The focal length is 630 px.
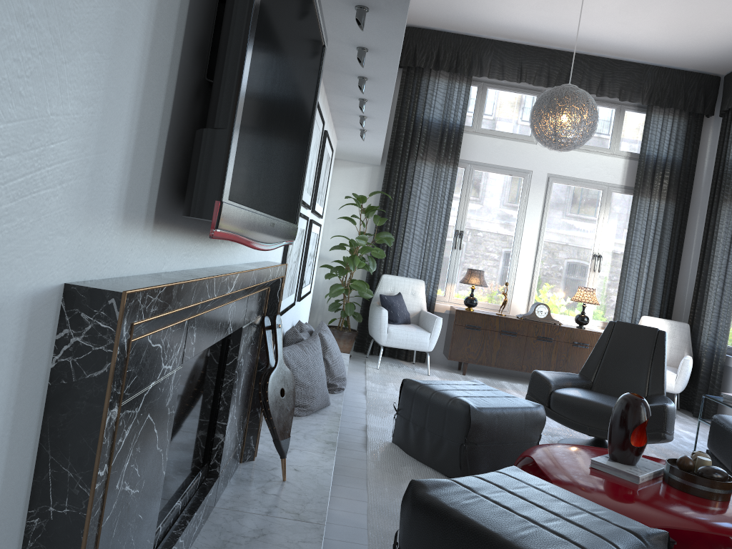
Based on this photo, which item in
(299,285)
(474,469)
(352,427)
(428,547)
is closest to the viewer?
(428,547)

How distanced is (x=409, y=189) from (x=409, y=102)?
868 millimetres

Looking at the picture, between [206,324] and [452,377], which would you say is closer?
[206,324]

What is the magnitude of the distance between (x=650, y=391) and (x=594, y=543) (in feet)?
8.77

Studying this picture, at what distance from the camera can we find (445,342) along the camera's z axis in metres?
6.24

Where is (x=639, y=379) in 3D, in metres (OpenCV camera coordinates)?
(1.76, 0.84, 4.07)

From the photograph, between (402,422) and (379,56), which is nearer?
(379,56)

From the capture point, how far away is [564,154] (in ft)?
21.1

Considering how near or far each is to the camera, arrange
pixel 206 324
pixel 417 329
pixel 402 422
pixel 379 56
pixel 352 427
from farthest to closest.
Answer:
pixel 417 329
pixel 352 427
pixel 402 422
pixel 379 56
pixel 206 324

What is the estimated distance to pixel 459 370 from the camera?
623 centimetres

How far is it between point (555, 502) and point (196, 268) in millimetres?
1256

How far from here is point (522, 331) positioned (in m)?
5.94

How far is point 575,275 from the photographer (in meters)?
6.46

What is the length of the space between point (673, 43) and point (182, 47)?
5.75 m

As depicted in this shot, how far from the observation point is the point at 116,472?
3.32 ft

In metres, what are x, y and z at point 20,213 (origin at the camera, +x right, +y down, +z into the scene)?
(-0.37, -0.04, 0.68)

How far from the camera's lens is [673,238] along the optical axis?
6292mm

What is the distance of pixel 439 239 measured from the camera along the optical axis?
633 centimetres

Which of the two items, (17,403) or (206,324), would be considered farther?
(206,324)

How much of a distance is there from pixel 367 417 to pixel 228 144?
3110 millimetres

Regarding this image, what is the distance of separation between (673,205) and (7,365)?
6.63 m

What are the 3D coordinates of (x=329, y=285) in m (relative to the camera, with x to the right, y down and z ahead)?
(-0.37, 0.37, 6.43)

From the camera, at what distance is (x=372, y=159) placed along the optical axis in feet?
19.8
